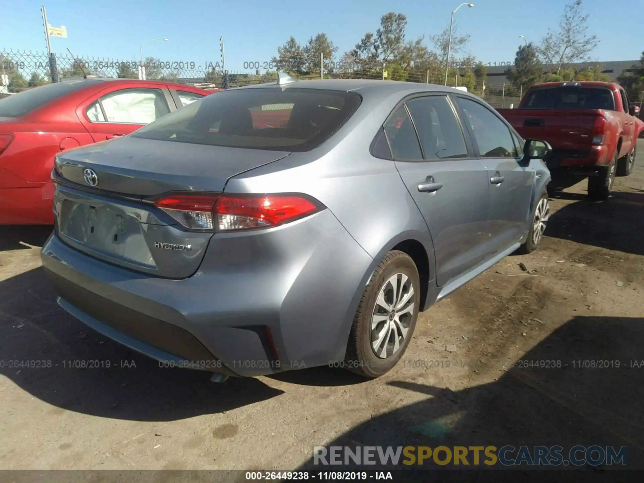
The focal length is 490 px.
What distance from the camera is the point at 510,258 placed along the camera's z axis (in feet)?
16.1

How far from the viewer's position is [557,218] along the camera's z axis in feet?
21.4

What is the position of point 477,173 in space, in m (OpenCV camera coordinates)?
(1.08, -0.48, 3.38)

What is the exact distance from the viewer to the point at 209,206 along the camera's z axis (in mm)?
2020

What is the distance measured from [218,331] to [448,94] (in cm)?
241

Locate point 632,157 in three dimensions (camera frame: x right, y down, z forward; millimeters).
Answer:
(6522, -1763, 10188)

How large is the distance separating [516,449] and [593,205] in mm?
5986

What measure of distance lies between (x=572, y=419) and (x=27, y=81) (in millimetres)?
13497

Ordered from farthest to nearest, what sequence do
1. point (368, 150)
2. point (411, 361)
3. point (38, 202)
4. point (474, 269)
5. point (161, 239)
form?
point (38, 202) → point (474, 269) → point (411, 361) → point (368, 150) → point (161, 239)

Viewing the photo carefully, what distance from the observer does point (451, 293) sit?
131 inches

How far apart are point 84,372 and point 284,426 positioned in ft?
4.20

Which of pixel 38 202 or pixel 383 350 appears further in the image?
pixel 38 202

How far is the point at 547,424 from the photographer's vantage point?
2.45 meters

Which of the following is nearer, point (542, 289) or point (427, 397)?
point (427, 397)

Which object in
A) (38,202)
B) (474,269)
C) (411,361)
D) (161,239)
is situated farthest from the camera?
(38,202)

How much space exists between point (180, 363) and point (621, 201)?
747 centimetres

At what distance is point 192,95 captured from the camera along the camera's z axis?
19.2 ft

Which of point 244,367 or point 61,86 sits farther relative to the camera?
point 61,86

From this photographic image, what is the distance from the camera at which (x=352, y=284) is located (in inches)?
91.5

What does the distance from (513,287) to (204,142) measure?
2.92m

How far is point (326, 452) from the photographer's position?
7.43 feet

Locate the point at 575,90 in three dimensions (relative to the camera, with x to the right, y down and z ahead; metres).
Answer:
(4.41, -2.62, 8.43)

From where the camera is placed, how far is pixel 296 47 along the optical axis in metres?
52.8
